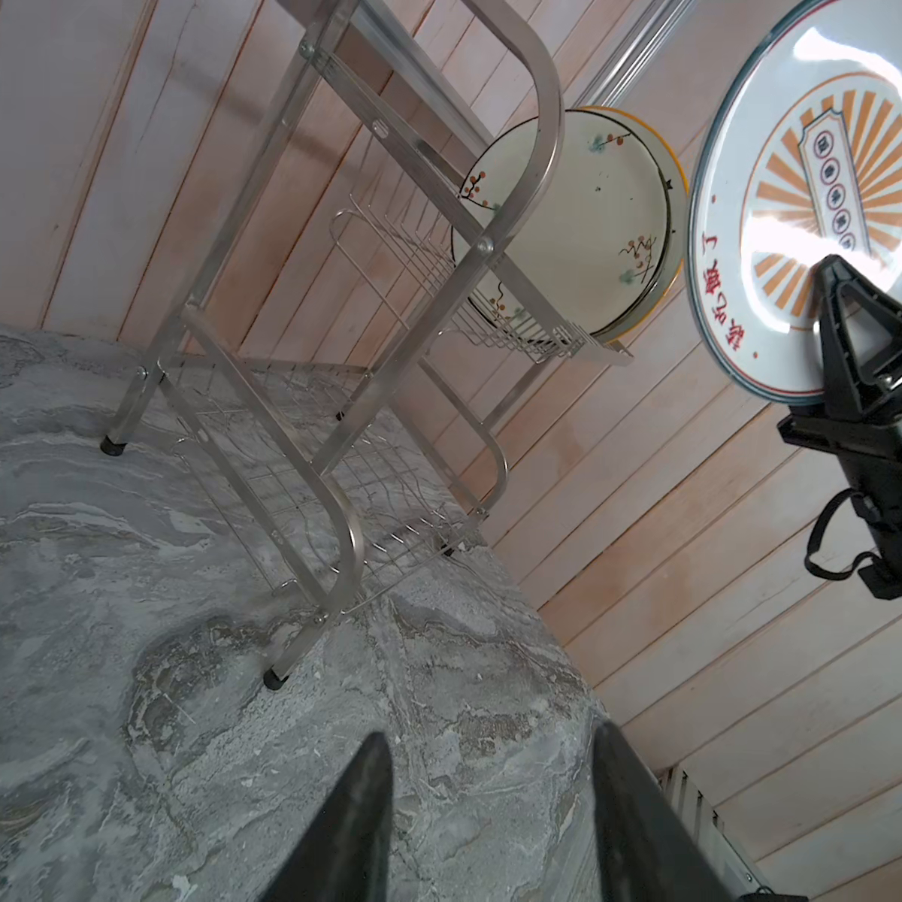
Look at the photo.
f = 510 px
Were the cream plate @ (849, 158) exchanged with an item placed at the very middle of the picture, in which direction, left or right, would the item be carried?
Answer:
right
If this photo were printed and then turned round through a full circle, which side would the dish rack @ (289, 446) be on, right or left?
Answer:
left
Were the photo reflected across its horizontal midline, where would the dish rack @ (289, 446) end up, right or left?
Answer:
left
